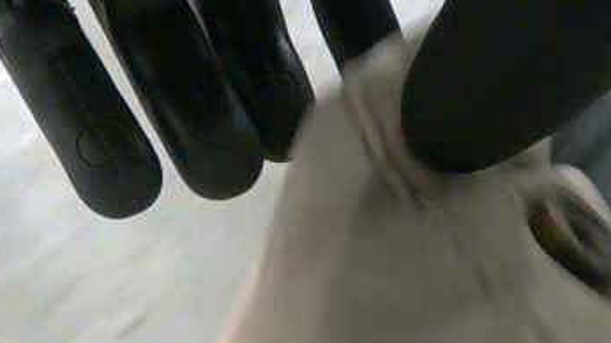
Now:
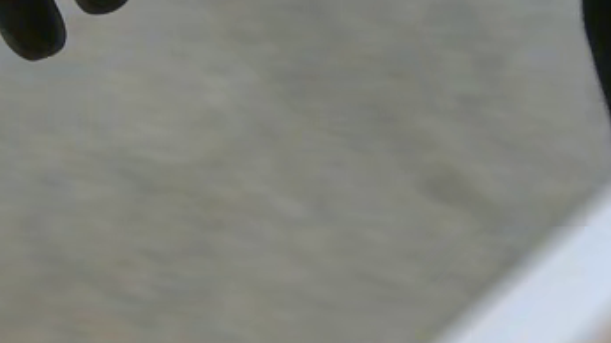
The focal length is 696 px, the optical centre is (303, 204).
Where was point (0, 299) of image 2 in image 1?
out of view
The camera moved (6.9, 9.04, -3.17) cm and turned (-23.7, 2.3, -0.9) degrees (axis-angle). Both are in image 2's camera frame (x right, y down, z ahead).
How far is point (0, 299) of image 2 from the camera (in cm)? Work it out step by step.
Same point in image 1: out of view, so can't triangulate
Estimated depth ≈ 54.9 cm
